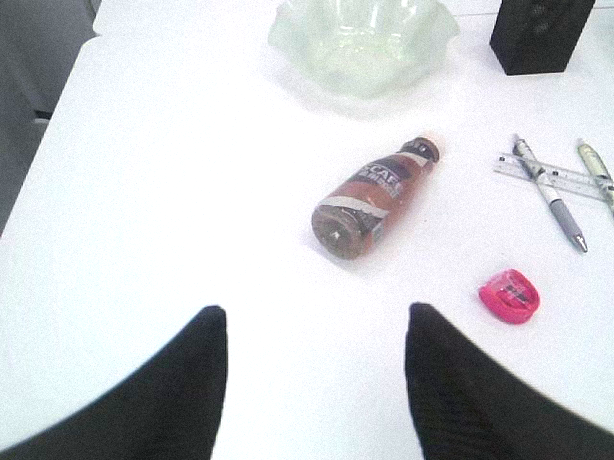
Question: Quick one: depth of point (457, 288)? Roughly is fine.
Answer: Approx. 40 centimeters.

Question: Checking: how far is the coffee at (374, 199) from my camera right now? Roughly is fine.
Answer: Approx. 38 centimeters.

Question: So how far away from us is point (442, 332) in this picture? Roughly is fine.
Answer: Approx. 10 centimeters.

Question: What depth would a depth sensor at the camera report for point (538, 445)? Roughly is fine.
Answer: Approx. 6 centimeters.

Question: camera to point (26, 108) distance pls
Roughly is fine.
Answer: Approx. 147 centimeters.

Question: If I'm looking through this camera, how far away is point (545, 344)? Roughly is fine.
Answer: Approx. 37 centimeters.

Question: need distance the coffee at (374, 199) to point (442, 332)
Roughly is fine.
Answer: Approx. 29 centimeters.

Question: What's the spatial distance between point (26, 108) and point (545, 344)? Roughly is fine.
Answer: Approx. 158 centimeters.

